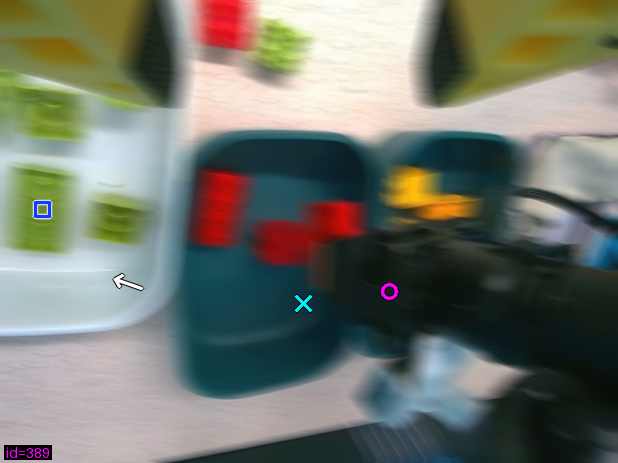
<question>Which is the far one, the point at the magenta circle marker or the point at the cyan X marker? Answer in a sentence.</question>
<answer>The point at the cyan X marker, it's more distant.</answer>
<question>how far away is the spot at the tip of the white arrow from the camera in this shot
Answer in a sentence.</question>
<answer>I'd say 29.8 cm.</answer>
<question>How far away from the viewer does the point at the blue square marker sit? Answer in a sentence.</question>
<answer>That's 27.1 cm.</answer>
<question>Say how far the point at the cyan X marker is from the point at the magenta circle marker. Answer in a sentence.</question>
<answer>I get 23.6 cm.</answer>
